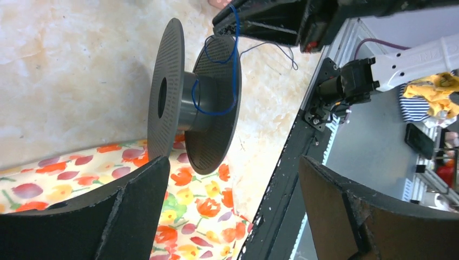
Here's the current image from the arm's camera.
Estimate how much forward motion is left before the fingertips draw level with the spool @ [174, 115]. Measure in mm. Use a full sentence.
In the pointing direction, the distance still to close between the jaws and the spool @ [174, 115] is 80 millimeters.
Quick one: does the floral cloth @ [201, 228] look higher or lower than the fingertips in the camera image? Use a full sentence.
The floral cloth @ [201, 228] is lower in the camera image.
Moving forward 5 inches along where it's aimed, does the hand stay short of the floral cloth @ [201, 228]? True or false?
False.
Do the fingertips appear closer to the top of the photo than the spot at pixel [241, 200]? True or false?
True.
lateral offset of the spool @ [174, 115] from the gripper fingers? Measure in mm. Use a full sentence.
For the fingers to line up with the spool @ [174, 115], the hand should shift 58 millimeters left.
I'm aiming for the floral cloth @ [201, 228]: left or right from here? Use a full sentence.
In this image, the floral cloth @ [201, 228] sits on the gripper's left.
